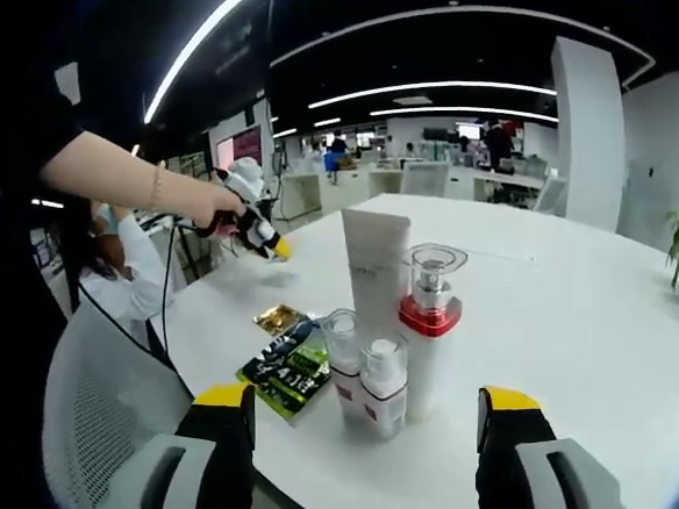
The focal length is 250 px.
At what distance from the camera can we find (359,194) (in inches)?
112.26

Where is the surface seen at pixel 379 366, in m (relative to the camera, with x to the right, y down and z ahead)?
(0.024, 0.069, 0.138)

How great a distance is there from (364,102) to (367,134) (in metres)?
0.80

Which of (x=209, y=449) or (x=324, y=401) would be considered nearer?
(x=209, y=449)

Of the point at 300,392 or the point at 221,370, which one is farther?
the point at 221,370

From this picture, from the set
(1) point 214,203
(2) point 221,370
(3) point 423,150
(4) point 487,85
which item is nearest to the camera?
(2) point 221,370

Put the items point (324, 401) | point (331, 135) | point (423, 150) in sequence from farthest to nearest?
1. point (331, 135)
2. point (423, 150)
3. point (324, 401)

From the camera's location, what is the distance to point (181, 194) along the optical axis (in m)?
0.27

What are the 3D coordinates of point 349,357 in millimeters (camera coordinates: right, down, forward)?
(6, 73, 163)

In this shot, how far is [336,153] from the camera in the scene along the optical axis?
10.252ft

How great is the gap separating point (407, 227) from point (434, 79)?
17.046ft

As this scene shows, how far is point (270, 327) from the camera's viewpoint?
0.36 meters

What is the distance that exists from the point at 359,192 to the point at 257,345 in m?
2.68

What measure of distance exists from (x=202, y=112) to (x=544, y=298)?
1.15 m

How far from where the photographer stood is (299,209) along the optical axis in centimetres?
408.1

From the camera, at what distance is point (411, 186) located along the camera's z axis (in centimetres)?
181.6

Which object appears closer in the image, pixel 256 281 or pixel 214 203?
pixel 214 203

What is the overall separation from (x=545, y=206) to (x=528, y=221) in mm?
1114

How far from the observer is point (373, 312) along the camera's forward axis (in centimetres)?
19.0

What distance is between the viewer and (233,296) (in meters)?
0.47

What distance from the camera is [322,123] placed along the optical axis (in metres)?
5.26

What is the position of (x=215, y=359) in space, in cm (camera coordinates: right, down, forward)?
(-18.5, 14.9, 30.3)

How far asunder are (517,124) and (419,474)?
20.874 feet
